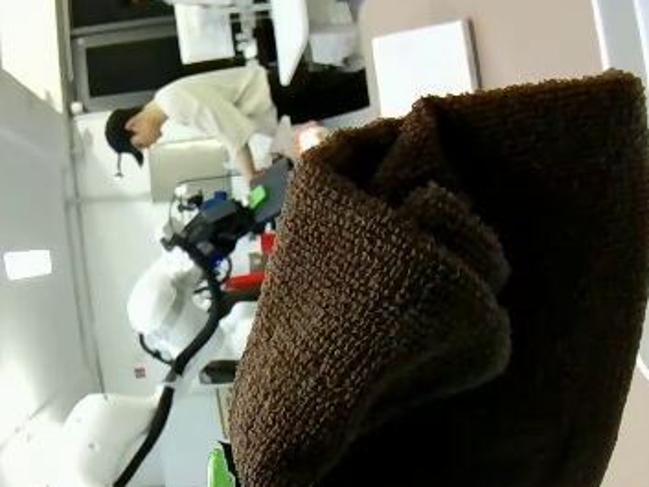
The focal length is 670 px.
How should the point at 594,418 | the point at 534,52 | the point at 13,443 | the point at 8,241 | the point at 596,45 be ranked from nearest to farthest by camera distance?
the point at 594,418
the point at 596,45
the point at 534,52
the point at 13,443
the point at 8,241

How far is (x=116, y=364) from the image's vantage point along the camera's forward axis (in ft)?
19.766

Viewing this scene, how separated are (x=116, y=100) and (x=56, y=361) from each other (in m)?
2.793

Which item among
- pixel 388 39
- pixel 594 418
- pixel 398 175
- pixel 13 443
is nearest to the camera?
pixel 398 175

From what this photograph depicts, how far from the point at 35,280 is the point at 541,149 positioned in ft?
16.393

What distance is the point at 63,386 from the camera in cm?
485.8

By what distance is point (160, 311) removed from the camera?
1110mm

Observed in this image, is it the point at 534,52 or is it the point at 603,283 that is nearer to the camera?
the point at 603,283

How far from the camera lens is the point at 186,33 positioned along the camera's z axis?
487.7 centimetres

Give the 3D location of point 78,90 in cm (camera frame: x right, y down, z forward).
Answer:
(-238.8, -153.9, 621.0)

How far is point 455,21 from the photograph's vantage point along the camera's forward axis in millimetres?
687

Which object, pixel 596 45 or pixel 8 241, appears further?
pixel 8 241

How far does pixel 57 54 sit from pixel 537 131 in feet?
21.200

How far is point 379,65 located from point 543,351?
25.83 inches

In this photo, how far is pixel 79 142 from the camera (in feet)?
20.279

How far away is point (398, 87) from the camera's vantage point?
74.6 centimetres

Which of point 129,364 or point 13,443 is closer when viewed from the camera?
point 13,443

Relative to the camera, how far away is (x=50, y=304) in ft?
15.950

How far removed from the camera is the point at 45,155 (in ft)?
17.177

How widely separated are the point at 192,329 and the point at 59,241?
473.1 cm

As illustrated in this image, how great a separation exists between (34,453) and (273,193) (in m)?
3.668

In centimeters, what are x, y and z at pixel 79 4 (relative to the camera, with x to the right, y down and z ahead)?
(-236.0, -242.1, 609.9)

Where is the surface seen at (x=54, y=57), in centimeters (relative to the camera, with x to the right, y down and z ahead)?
(-248.3, -178.4, 579.5)
